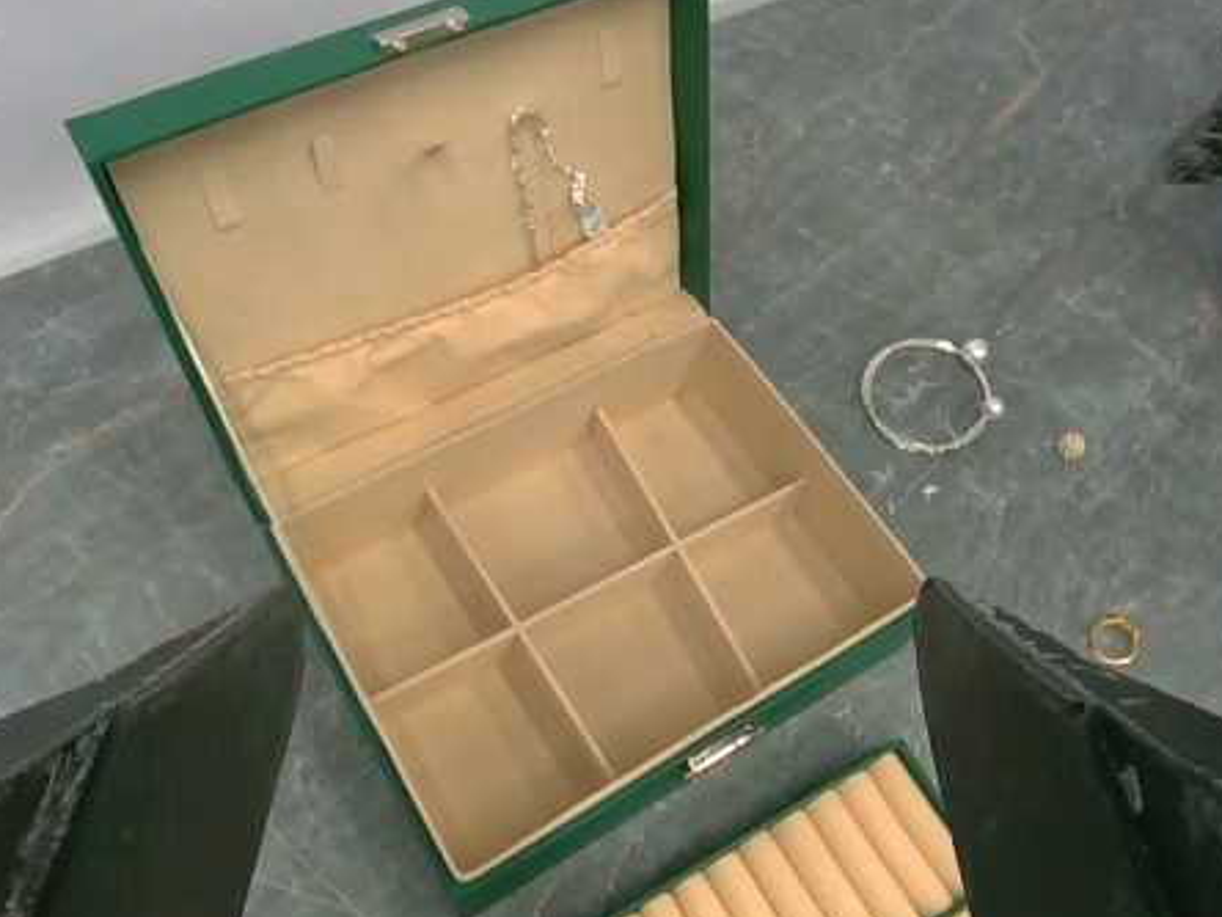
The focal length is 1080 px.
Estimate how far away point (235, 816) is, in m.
0.12
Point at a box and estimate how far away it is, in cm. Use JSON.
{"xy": [579, 560], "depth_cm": 50.6}
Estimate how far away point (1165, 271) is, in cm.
63.4
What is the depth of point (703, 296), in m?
0.52
